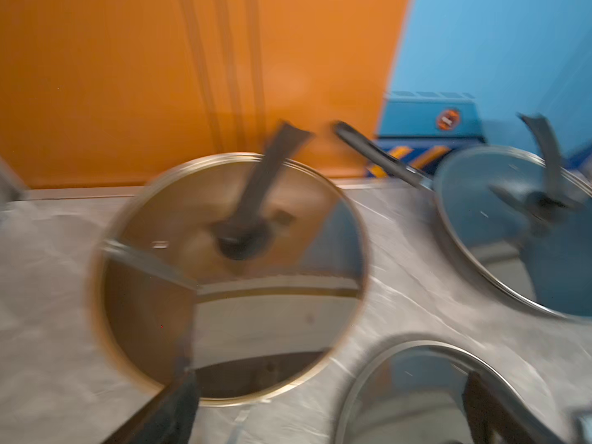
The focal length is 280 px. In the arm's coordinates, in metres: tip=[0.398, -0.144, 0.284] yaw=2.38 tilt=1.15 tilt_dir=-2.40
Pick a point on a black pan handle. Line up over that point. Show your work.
Black pan handle: at (346, 133)
Spot straight below the gripper: (297, 442)
Gap right in the image ≈ 0.043 m
Gap up in the image ≈ 0.365 m
Image right, in the arm's axes = (cos(yaw), sin(yaw)) = (cos(2.38), sin(2.38)) = (-0.724, 0.690)
Image up, in the arm's axes = (-sin(yaw), cos(yaw)) = (-0.690, -0.724)
Move = gap right × image right + gap up × image up = 0.043 × (-0.724, 0.690) + 0.365 × (-0.690, -0.724) = (-0.283, -0.235) m
New position = tip + move = (0.398, -0.144) + (-0.283, -0.235) = (0.115, -0.379) m
Length of the move = √((-0.283)² + (-0.235)²) = 0.368 m
Lined up before the move (within 0.02 m)? 0.368 ≥ 0.02, so no
